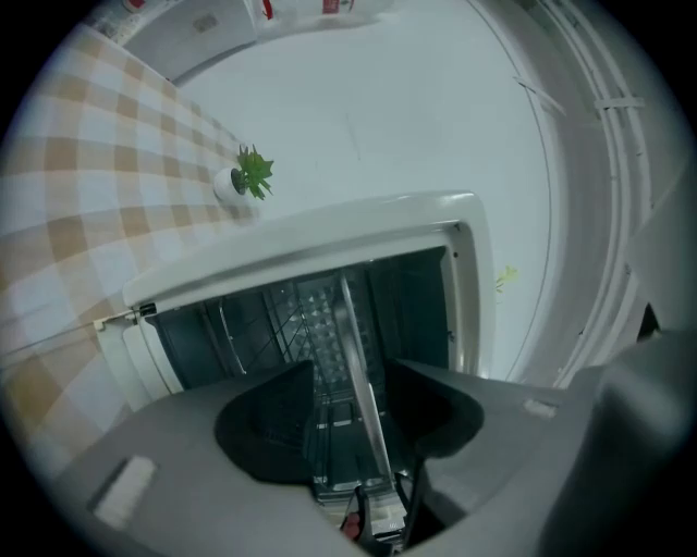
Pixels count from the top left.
Is the point at column 473, row 369 nearer than 20 cm to the camera or not? True or false?
True

How far back from the lens is the point at column 395, row 180? Use centimetres. Number only.
41.6

So how far away from us is the point at column 263, row 242 in this picture? Use centimetres. Number only.
6.4

